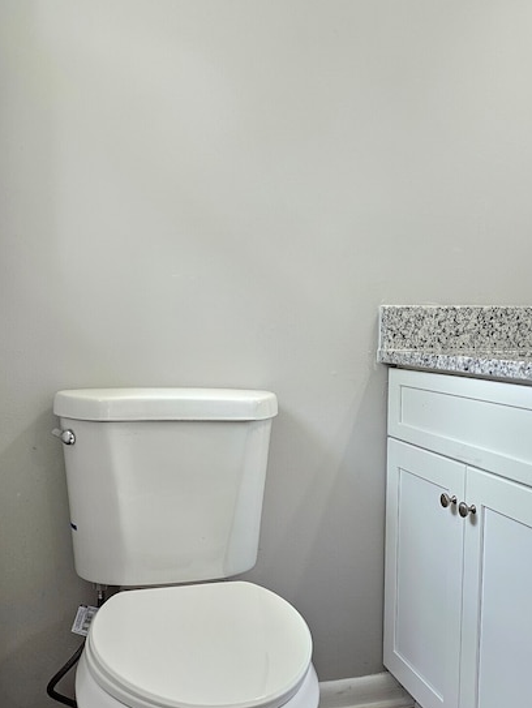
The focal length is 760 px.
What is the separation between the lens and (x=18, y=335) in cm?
154

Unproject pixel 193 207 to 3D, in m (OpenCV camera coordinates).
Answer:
(-0.15, -0.30, 1.63)

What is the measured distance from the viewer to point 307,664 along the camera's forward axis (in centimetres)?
107

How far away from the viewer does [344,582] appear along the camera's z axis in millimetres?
1744

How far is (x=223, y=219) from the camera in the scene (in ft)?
5.40

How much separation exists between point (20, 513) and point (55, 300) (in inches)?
17.4

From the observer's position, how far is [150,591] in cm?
133

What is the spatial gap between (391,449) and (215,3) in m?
1.02

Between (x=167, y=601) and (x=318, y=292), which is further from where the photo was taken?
(x=318, y=292)

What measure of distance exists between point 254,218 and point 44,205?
1.42 feet

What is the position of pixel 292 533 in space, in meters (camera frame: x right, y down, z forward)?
(0.06, 0.41, 1.71)

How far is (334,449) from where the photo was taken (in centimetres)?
173

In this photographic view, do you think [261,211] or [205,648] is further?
[261,211]

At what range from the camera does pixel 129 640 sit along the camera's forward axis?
3.67 feet

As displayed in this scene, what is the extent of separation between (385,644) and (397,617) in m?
0.11

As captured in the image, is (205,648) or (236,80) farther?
(236,80)

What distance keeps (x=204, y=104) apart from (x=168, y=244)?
0.98 feet

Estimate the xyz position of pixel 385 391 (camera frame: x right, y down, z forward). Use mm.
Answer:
(278, 89, 1752)

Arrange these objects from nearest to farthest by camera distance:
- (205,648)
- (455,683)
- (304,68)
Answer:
(205,648), (455,683), (304,68)

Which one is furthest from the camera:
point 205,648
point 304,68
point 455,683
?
point 304,68

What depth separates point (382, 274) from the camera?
5.72ft

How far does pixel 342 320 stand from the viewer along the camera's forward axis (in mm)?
1720

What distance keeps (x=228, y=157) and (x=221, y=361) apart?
0.43 metres
